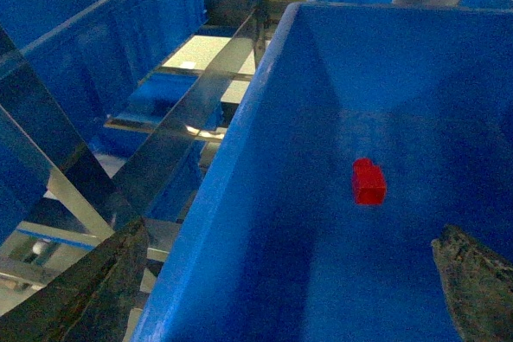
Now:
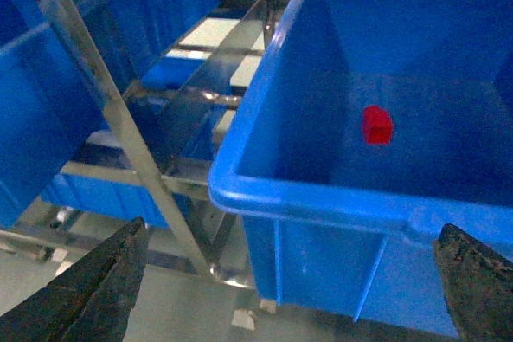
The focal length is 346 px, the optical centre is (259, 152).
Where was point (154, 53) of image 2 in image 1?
[130, 83]
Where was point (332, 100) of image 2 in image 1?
[320, 144]
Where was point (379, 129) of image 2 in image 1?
[370, 189]
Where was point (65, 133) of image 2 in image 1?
[15, 193]
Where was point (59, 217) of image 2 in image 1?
[34, 250]
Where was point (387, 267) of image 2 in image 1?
out of view
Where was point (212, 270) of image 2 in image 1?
hidden
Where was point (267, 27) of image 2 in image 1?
[258, 46]
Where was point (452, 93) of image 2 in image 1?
[453, 137]
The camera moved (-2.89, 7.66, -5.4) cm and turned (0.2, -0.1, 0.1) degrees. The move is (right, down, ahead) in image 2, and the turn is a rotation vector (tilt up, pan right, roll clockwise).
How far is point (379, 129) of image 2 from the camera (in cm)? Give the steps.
Same point in image 1: (370, 189)
Lens distortion: small
Without the rotation = (370, 189) rotated by (-0.2, 0.1, -0.1) degrees = (371, 190)
Disparity in y = 190 - 129 = 61 px
Pixels from centre = 190 - 152 = 38 px
Depth = (focal length × move down - pixels from centre × move ahead) / disparity = (346 × 7.66 - 38 × (-5.4)) / 61 = (2650.36 - (-205.2)) / 61 = 2855.56 / 61 = 46.8 cm
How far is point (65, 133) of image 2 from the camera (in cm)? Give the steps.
Same point in image 1: (15, 193)
Lens distortion: small
Without the rotation = (15, 193) rotated by (-0.2, 0.1, -0.1) degrees = (16, 195)
Disparity in y = 195 - 133 = 62 px
Pixels from centre = 195 - 152 = 43 px
Depth = (focal length × move down - pixels from centre × move ahead) / disparity = (346 × 7.66 - 43 × (-5.4)) / 62 = (2650.36 - (-232.2)) / 62 = 2882.56 / 62 = 46.5 cm
